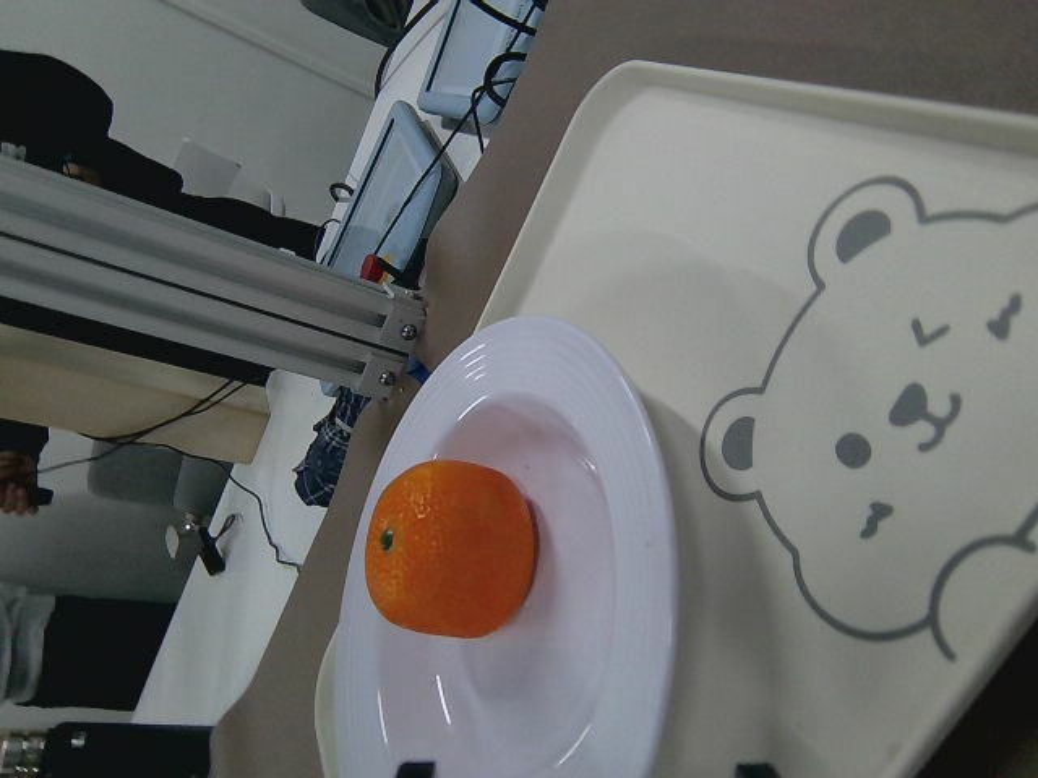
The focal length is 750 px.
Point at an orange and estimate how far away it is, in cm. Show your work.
Position in the image: (451, 534)
Edges: (439, 634), (464, 463)
Size in the image = √((464 - 439)² + (634 - 463)²) = 173 px
Actual size ≈ 6.2 cm
Distance = focal length × actual size / size in the image = 750 × 6.2 / 173 = 26.9 cm
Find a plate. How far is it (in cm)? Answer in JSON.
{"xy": [560, 692], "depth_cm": 25.2}
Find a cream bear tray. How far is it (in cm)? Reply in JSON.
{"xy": [802, 263], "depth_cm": 23.2}
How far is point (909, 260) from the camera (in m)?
0.201
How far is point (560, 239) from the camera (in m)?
0.354
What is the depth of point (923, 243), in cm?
19.9
